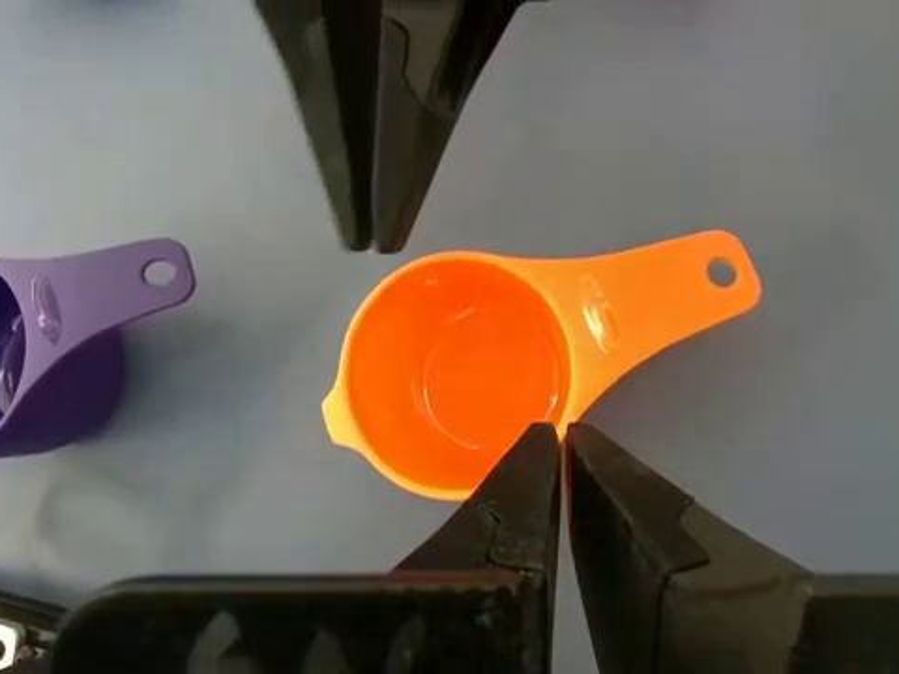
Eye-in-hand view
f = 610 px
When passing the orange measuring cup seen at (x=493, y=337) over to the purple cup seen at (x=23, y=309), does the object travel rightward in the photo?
no

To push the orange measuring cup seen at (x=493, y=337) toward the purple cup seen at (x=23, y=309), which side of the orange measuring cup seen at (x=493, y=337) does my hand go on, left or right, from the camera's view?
right

